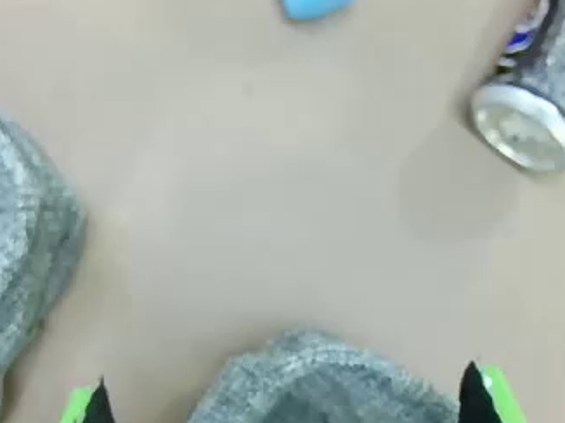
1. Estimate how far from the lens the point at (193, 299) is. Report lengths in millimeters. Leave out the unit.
244
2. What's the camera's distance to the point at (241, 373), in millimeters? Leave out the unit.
200
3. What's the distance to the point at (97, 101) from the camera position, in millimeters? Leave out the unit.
249
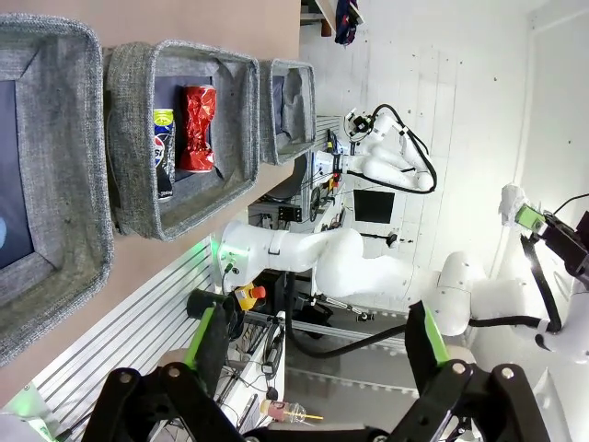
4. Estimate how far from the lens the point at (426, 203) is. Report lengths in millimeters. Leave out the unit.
3448
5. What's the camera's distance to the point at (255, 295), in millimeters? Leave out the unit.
1042
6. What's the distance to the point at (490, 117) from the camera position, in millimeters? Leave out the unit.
2886
